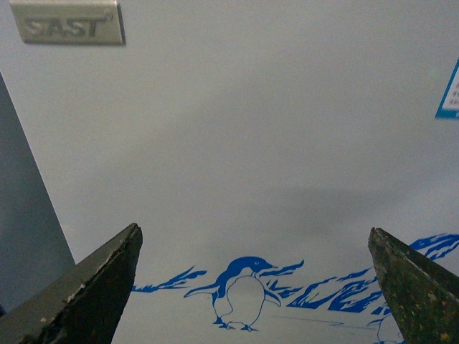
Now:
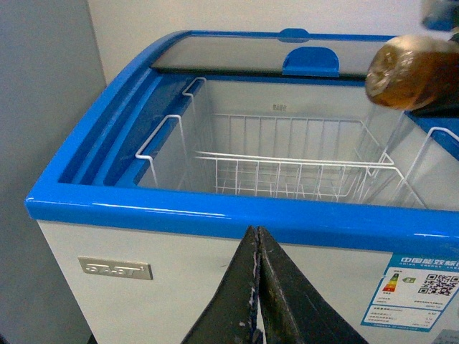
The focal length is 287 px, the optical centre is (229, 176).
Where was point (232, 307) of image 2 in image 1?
on the gripper
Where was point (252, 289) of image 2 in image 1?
on the gripper
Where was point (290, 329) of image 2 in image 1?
on the gripper
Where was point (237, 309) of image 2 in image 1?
on the gripper
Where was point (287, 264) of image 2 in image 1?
on the gripper
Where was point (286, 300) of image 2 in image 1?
on the gripper
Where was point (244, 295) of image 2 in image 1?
on the gripper
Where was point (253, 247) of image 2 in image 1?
on the gripper
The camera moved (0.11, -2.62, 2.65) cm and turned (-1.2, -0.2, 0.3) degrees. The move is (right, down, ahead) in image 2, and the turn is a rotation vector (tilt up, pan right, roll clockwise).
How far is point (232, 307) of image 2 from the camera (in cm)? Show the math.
Match in image 1: it moves with the camera, so can't triangulate
Depth: about 6.4 cm
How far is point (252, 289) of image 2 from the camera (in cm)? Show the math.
Match in image 1: it moves with the camera, so can't triangulate
Depth: about 6.9 cm
